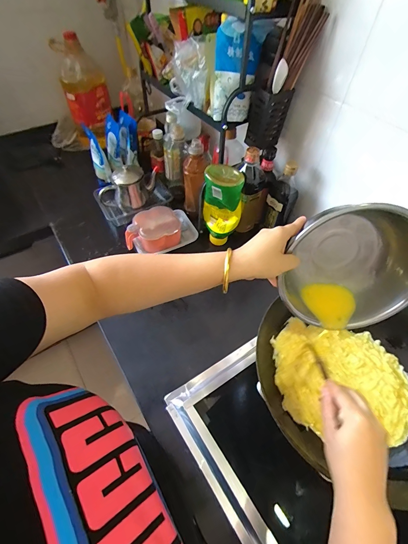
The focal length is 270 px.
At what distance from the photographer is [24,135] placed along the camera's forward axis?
999 mm

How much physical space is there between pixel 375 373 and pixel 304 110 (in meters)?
0.563

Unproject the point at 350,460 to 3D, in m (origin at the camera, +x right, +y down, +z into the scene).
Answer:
(0.151, 0.195, 0.282)

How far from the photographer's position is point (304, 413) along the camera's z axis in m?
0.462

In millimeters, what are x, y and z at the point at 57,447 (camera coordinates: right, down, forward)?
(-108, 129, 201)

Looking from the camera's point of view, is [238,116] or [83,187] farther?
[83,187]

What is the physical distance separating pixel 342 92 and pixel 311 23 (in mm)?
132

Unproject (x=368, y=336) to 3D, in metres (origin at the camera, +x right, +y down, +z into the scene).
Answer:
(0.328, 0.128, 0.544)

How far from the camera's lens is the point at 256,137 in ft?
2.115

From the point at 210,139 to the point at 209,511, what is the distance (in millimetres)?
910

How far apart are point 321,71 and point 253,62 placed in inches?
5.69

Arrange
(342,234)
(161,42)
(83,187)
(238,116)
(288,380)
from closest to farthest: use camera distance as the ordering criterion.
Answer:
1. (342,234)
2. (288,380)
3. (238,116)
4. (161,42)
5. (83,187)

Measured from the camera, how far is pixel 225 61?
0.560 meters

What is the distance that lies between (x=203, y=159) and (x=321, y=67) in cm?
32.4

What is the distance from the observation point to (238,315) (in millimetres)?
658

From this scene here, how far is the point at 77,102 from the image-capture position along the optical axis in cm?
85.6

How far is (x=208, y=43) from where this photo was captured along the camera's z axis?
1.781 ft

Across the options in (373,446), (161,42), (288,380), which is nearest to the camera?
(373,446)

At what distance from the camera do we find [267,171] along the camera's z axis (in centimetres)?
70.5

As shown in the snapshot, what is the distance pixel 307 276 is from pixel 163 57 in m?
0.671

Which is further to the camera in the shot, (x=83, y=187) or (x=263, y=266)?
(x=83, y=187)

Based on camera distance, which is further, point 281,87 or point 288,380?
point 281,87

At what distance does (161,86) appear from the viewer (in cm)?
81.2
